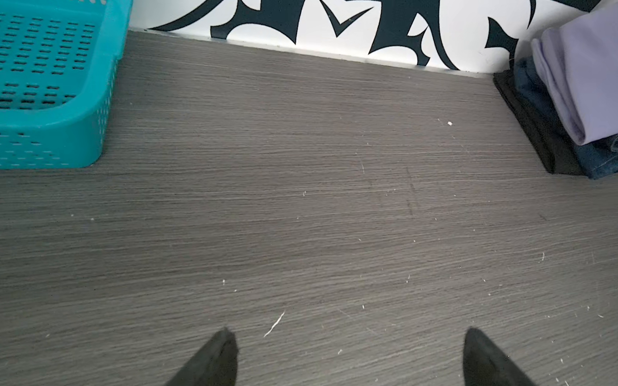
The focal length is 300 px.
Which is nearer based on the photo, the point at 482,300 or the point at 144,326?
the point at 144,326

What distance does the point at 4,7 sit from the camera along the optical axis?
1.157 ft

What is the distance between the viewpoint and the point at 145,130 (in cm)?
32.9

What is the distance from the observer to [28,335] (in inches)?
9.51

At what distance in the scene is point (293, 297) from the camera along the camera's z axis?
0.927 feet

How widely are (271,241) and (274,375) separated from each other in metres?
0.11

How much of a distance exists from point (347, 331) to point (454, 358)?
0.11 metres

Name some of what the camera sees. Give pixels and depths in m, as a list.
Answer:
- black skirt [528, 116]: 0.460 m
- folded dark blue denim skirt [616, 158]: 0.396 m

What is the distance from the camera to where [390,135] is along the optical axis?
15.67 inches

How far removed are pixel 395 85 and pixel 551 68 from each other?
256 millimetres

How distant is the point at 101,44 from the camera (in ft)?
0.76

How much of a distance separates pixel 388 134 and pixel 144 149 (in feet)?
0.94

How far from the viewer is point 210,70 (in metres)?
0.38

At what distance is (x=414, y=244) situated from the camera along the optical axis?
1.084 feet

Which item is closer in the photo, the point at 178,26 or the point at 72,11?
the point at 72,11

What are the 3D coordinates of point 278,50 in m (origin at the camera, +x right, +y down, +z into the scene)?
(-0.043, -0.204, 0.457)

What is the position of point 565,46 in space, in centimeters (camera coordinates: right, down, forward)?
(40.2, -21.4, 41.2)
